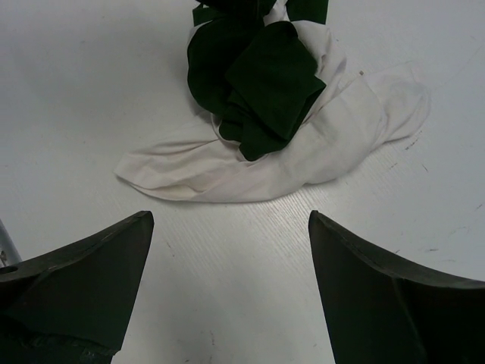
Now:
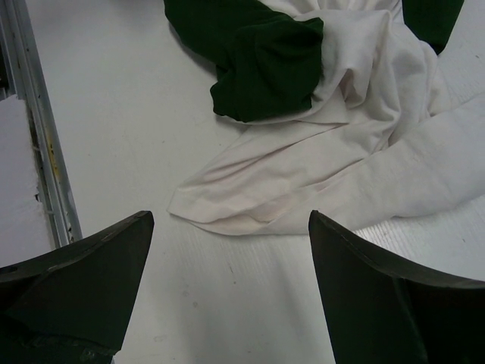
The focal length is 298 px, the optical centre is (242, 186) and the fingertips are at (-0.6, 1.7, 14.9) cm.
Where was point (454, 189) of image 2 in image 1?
[346, 158]
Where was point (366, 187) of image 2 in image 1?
[284, 162]
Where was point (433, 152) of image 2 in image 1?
[332, 132]
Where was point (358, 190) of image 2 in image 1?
[278, 165]
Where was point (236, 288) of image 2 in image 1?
[175, 261]
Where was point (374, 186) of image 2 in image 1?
[290, 161]
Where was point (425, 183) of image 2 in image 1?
[327, 155]
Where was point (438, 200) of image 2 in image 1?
[336, 168]
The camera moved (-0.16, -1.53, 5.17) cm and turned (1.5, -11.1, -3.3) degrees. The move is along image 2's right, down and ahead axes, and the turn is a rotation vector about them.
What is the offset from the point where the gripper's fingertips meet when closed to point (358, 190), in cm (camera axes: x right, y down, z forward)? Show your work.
In image 1: (278, 165)
Lens distortion: small, but the point shifts too little to triangulate reliably
Estimated depth ≈ 28.3 cm
Right of the camera = (x - centre x) · depth / focal length = (358 - 242) · 28.3 / 298 = 11.0 cm
Down from the camera = (y - centre y) · depth / focal length = (190 - 186) · 28.3 / 298 = 0.4 cm
From the fingertips = (right, down, depth) - fingertips = (11.0, 0.4, 28.3) - (-0.6, 1.7, 14.9) = (11.6, -1.3, 13.4) cm
Would closing now pinch that exact spot? no
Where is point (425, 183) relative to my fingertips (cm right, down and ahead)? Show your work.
In image 1: (327, 155)
Lens distortion: small, but the point shifts too little to triangulate reliably
Estimated depth ≈ 25.6 cm
Right of the camera ≈ 15.9 cm
Down from the camera ≈ -0.3 cm
From the fingertips = (right, down, depth) - fingertips = (15.9, -0.3, 25.6) - (-0.6, 1.7, 14.9) = (16.5, -2.0, 10.7) cm
Would closing now pinch that exact spot? no
